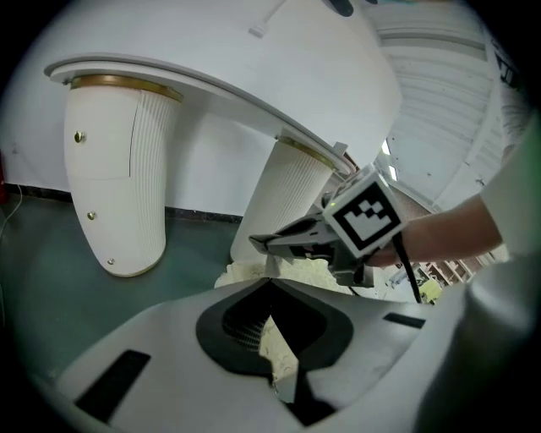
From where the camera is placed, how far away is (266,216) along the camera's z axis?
55.7 cm

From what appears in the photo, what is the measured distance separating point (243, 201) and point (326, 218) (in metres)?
0.942

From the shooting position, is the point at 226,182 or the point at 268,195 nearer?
the point at 268,195

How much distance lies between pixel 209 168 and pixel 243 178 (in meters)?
0.252

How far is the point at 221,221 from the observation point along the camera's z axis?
103.5 cm

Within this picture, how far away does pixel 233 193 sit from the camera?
928 millimetres

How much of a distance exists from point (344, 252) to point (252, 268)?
208 millimetres

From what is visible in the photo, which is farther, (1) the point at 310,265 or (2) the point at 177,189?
(2) the point at 177,189

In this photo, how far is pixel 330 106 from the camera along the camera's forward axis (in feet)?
2.572

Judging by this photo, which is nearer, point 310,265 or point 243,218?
point 310,265

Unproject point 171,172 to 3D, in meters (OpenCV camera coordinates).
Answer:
(-0.597, -0.265, 0.643)

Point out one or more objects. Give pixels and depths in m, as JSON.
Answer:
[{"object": "cloth", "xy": [252, 273], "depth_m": 0.263}]

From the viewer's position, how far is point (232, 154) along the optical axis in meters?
0.752

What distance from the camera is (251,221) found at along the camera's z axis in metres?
0.605

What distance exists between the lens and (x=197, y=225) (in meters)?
0.880

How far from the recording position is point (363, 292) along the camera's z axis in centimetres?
79.9

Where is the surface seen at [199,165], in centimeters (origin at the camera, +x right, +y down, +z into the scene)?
(-43.0, -31.7, 70.4)

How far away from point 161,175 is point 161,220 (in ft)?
0.723
